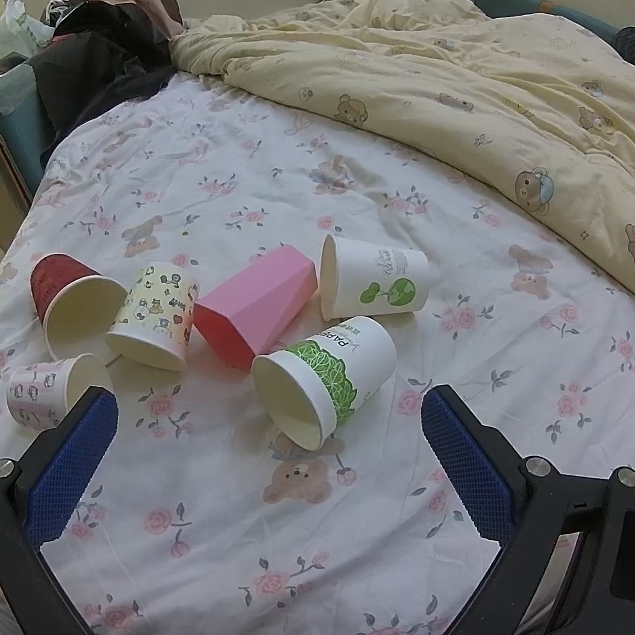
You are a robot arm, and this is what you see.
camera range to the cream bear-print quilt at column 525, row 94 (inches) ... 17.4
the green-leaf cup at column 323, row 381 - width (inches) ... 2.3
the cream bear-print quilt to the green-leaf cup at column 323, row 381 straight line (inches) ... 23.0
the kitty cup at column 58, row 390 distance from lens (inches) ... 8.8
